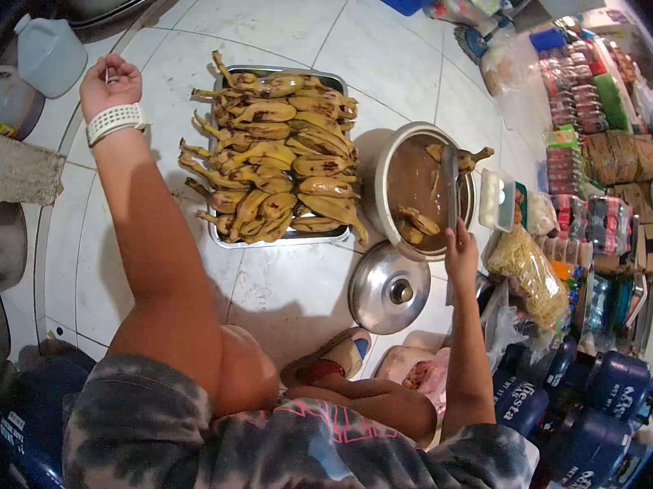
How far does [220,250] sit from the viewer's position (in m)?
0.483

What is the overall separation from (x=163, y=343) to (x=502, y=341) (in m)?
1.067

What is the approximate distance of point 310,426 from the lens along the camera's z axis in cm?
16.1

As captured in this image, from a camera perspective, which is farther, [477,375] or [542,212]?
[542,212]

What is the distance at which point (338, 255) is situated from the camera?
1.912ft

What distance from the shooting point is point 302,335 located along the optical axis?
56.1 centimetres

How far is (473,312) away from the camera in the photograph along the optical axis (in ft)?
1.009

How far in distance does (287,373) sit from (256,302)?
0.648ft

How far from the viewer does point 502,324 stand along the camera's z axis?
2.535ft

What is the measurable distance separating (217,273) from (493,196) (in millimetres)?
849

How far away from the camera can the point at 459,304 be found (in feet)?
1.062

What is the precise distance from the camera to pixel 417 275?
2.180 ft

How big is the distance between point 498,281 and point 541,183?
0.670m

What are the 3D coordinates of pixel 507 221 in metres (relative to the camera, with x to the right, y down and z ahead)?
(0.683, -0.089, 0.768)

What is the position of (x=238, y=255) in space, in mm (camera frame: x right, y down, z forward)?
(-181, 24, 499)

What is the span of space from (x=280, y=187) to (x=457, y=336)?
39.7cm

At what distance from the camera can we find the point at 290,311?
0.548 meters

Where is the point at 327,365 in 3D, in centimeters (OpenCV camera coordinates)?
(0.2, 28.4, 54.4)

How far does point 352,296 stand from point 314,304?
3.89 inches
